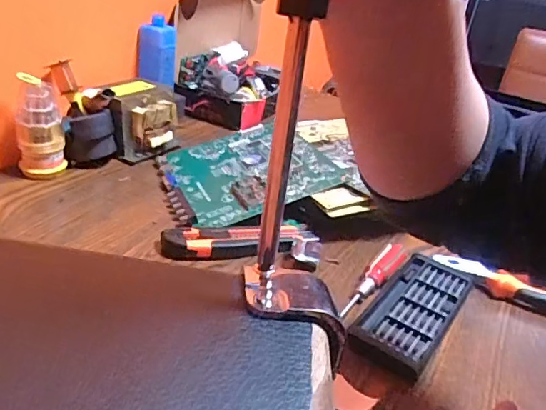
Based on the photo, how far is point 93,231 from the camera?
20.38 inches

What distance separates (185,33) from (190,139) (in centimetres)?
20.1

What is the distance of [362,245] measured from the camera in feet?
1.849

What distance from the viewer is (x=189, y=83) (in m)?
0.840

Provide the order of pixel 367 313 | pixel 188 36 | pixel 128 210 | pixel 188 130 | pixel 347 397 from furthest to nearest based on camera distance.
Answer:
1. pixel 188 36
2. pixel 188 130
3. pixel 128 210
4. pixel 367 313
5. pixel 347 397

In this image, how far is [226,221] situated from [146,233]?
0.084m

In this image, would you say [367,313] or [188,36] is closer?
[367,313]

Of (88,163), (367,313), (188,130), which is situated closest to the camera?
(367,313)

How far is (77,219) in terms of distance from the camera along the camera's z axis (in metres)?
0.533

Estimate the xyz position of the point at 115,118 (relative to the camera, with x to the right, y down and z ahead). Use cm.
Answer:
(-19.8, -10.9, 64.2)

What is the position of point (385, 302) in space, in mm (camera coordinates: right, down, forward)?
(101, 87, 465)

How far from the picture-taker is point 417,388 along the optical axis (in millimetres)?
397

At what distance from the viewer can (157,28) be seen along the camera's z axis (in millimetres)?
719

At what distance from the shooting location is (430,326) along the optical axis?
44.2 cm

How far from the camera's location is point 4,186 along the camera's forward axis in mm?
568

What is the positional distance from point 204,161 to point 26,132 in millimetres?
211

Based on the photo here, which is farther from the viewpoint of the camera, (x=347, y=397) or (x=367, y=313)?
(x=367, y=313)

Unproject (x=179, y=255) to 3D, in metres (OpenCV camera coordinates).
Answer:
(-0.090, 0.049, 0.494)

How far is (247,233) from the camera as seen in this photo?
0.528 meters

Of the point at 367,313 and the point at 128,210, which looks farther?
the point at 128,210

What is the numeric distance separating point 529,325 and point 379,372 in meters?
0.165

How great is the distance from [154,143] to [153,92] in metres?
0.076

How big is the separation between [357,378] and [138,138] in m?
0.416
